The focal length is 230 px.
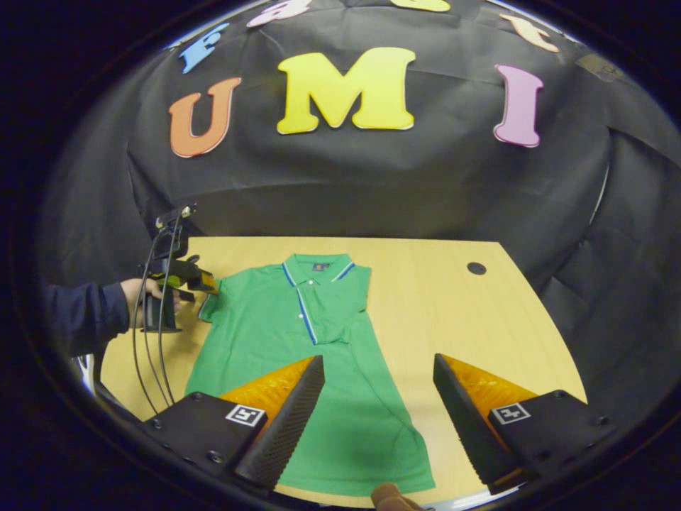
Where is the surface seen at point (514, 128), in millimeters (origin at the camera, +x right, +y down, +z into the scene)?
(435, -396, 372)

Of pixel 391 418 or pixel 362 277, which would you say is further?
pixel 362 277

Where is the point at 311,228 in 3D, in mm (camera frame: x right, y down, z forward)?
(-92, -95, 693)

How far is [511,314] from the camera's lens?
37.0 centimetres

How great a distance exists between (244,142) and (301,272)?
451 millimetres

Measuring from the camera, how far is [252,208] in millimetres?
662

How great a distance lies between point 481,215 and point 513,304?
321mm

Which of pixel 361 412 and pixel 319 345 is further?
pixel 319 345

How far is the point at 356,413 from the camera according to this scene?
253 millimetres

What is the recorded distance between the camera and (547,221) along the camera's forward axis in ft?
1.651

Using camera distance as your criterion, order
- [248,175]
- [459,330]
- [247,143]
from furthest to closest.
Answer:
1. [248,175]
2. [247,143]
3. [459,330]

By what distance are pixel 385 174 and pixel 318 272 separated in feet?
1.077

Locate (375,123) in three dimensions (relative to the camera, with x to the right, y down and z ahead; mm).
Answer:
(72, -370, 470)

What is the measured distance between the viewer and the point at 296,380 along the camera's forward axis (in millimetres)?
110

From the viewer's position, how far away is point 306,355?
350 millimetres

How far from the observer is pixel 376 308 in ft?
1.448

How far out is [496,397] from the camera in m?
0.067

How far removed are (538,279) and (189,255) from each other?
131.7 cm

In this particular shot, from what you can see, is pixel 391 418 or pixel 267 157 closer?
pixel 391 418

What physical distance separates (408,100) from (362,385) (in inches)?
26.89

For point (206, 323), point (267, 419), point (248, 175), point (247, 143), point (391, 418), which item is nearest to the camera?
point (267, 419)

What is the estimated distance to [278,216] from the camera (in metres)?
0.677

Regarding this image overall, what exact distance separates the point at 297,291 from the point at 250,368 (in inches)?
8.77
